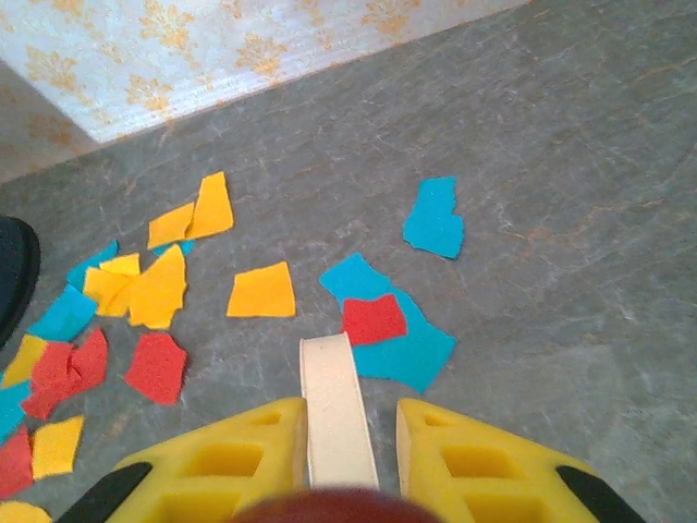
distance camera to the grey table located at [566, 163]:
33.3 cm
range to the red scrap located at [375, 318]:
32.1 cm
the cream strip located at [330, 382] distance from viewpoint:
16.3 cm
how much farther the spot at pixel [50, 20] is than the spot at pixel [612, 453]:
16.4 cm
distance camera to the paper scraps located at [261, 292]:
36.2 cm
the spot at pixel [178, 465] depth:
6.4 cm
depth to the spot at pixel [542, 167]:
33.8 cm
